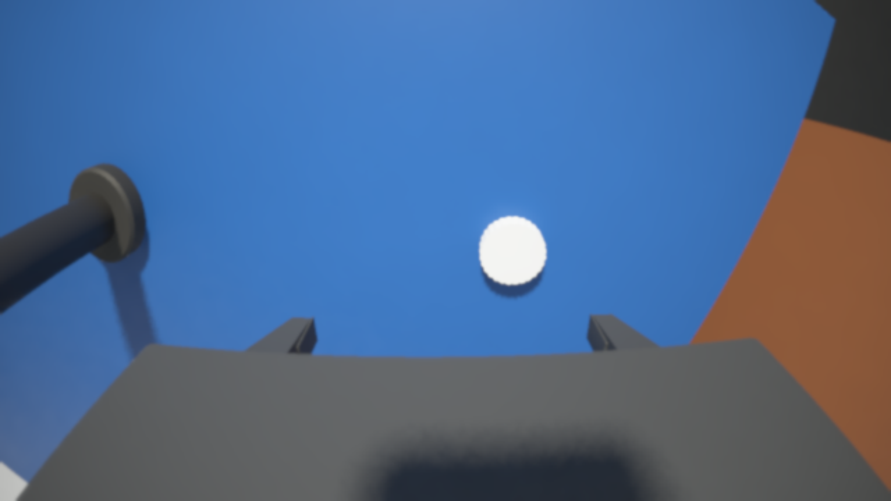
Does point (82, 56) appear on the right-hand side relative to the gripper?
no

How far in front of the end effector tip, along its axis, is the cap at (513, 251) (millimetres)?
approx. 180 mm

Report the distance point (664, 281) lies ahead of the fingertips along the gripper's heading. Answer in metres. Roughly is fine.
approx. 0.19 m

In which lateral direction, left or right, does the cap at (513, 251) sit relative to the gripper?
right

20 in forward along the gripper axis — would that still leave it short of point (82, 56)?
no

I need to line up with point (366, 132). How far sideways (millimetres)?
left 58 mm

